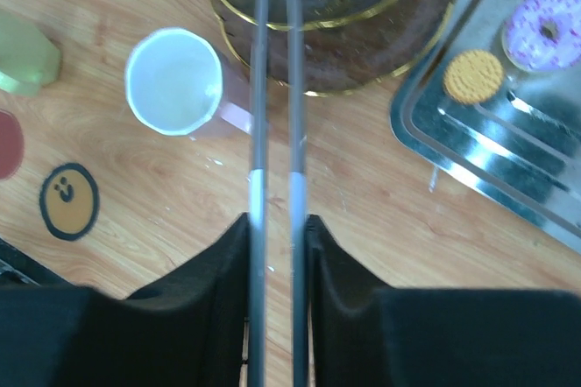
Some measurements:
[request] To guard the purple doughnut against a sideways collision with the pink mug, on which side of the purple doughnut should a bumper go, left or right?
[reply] left
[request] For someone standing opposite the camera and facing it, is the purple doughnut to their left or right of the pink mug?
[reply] left
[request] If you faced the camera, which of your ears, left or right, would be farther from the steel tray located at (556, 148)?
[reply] right
